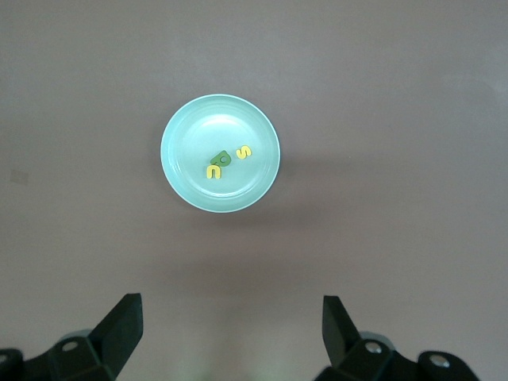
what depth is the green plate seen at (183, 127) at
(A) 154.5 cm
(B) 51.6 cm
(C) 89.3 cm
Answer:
(B) 51.6 cm
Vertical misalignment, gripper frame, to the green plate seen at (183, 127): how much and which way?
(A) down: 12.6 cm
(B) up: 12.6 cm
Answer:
(B) up: 12.6 cm
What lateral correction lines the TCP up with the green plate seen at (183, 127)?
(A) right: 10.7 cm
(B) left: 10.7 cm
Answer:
(B) left: 10.7 cm
